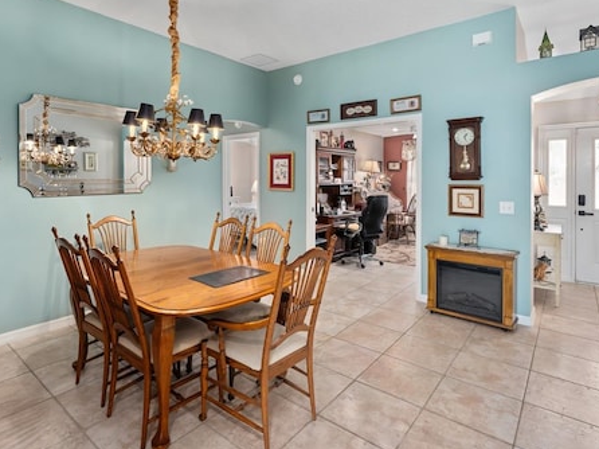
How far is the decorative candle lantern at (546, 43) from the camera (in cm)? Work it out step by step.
Edge pixels: (546, 30), (545, 58)
Actual span ≈ 26.1 cm
Span in the image = √((546 - 545)² + (58 - 30)²) = 28 px
Focal length ≈ 360 px
Distance from the camera = focal length × actual span / span in the image = 360 × 26.1 / 28 = 335.6 cm
